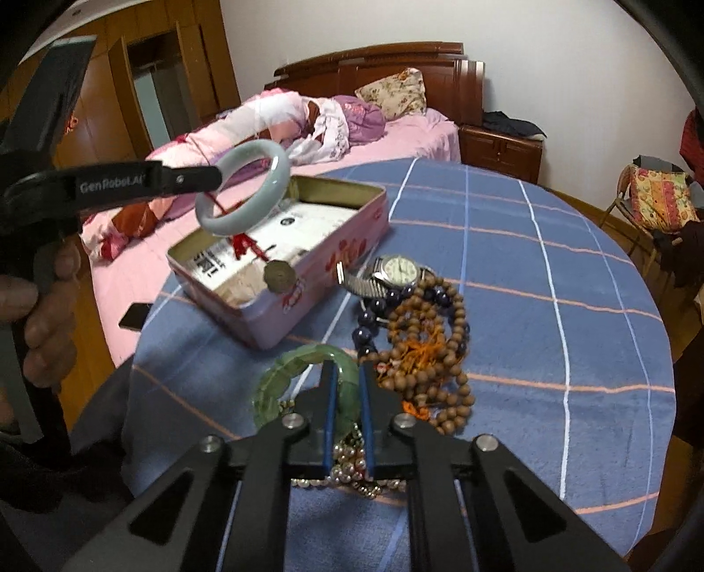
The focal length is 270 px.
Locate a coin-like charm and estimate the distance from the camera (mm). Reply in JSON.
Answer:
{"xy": [278, 274], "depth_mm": 169}

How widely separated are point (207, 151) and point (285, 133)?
32.6cm

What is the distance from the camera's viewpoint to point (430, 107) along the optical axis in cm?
137.1

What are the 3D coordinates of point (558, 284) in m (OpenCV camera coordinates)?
(0.203, -0.015, 0.194)

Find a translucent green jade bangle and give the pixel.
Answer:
[282,379]

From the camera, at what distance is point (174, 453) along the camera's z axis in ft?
0.434

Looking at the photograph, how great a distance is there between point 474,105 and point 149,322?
187.1 cm

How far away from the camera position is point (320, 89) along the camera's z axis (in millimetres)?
1707

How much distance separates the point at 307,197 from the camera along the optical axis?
1.134 feet

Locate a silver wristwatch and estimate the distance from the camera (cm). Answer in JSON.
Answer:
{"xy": [396, 269], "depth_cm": 21.8}

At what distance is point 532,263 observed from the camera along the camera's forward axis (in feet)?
0.717

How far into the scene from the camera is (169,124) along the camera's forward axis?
2.292 meters

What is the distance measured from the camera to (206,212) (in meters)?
0.158

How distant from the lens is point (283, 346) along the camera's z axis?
198 millimetres

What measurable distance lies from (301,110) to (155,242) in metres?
0.788

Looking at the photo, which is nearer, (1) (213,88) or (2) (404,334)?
(2) (404,334)

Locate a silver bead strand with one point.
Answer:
[350,462]

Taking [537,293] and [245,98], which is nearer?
[537,293]

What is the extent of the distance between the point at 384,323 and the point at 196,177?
165mm

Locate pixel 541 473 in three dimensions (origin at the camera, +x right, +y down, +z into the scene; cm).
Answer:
(11.5, 9.9, 9.9)

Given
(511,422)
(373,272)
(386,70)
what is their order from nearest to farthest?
(511,422)
(373,272)
(386,70)
